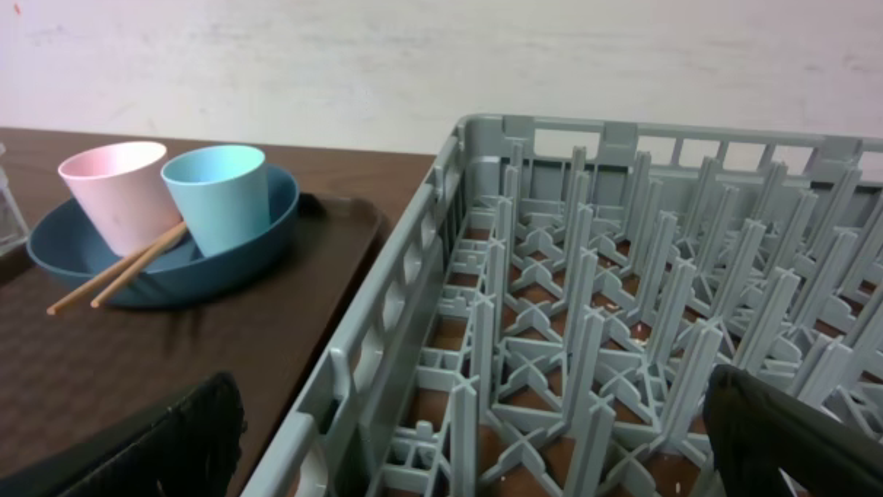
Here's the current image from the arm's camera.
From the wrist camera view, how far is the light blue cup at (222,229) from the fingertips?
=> 13.4 inches.
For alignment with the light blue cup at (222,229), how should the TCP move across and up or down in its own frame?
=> 7.6 inches to the left; 3.1 inches down.
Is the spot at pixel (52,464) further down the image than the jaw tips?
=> Yes.
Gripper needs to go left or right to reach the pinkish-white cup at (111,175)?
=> Left.
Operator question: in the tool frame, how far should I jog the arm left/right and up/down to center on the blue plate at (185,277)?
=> 7.8 inches to the left; 3.7 inches down.
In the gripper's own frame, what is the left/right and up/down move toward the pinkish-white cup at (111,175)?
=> 10.6 inches to the left; 1.4 inches down.
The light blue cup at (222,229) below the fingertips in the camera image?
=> No.
